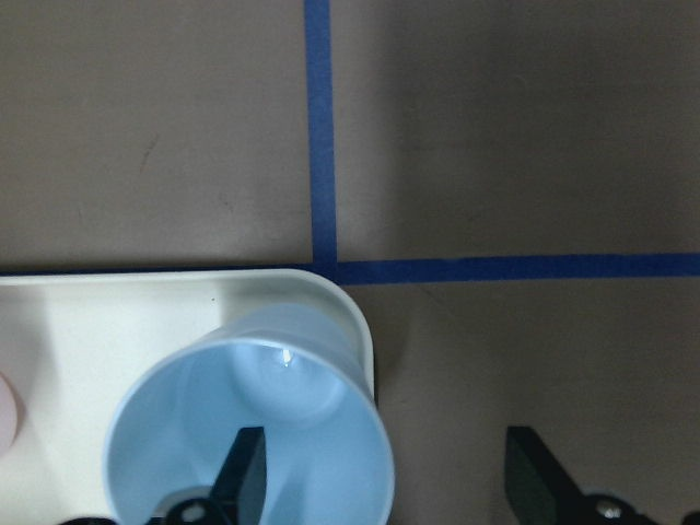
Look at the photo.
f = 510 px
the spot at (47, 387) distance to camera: 21.8 cm
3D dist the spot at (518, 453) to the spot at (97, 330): 17.2 cm
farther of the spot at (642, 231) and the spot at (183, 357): the spot at (642, 231)
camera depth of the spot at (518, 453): 13.7 cm
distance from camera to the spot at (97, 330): 21.4 cm
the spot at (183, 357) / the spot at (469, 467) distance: 13.8 cm
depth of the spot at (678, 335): 21.6 cm
